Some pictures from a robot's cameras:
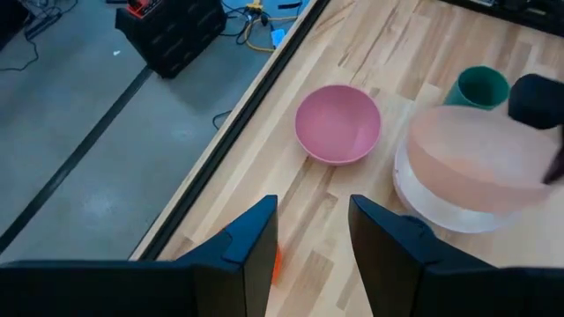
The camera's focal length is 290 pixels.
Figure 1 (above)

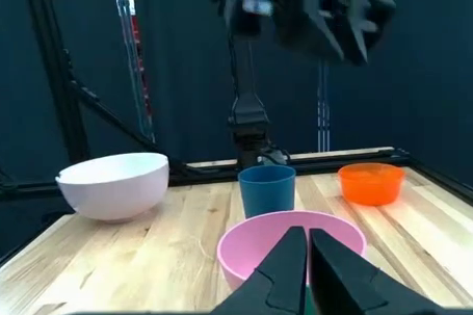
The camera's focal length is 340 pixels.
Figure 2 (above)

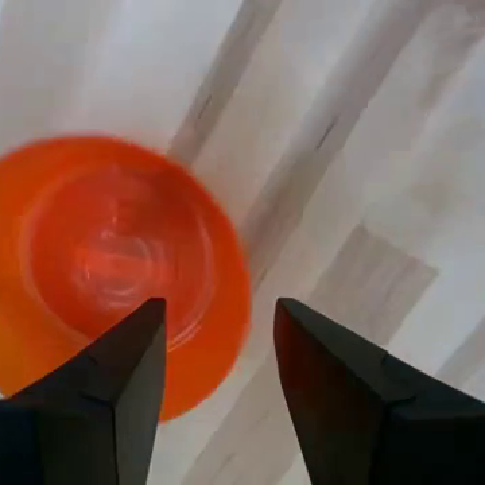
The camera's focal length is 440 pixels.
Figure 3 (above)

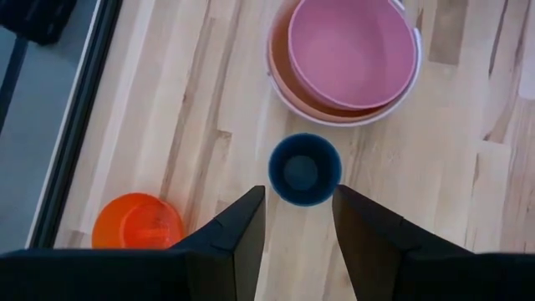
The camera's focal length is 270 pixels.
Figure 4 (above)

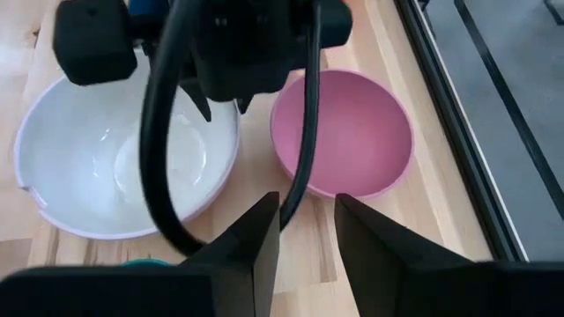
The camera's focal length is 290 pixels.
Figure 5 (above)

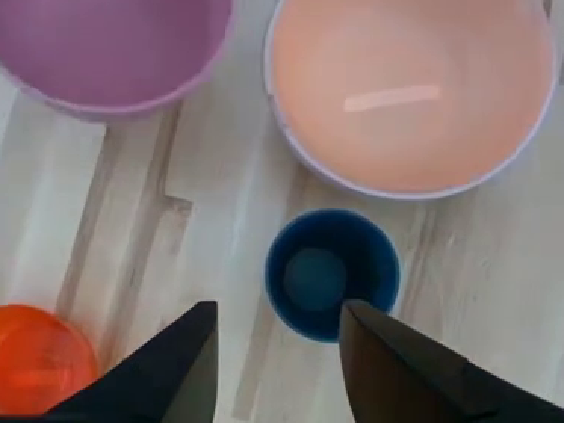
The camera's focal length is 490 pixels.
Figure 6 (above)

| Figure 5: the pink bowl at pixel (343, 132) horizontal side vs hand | Right |
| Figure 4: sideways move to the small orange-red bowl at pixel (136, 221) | Left: 21.0 cm |
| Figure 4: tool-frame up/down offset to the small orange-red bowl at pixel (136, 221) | Down: 17.8 cm |
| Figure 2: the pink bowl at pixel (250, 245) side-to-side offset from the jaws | Left: 3.7 cm |
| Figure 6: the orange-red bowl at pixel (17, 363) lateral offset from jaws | Left: 18.5 cm |
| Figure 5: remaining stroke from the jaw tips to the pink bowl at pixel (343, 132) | 25.9 cm |
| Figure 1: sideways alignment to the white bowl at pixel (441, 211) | Right: 21.3 cm |
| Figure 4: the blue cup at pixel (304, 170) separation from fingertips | 27.5 cm |
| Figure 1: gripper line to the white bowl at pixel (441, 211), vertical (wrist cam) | Down: 15.0 cm |
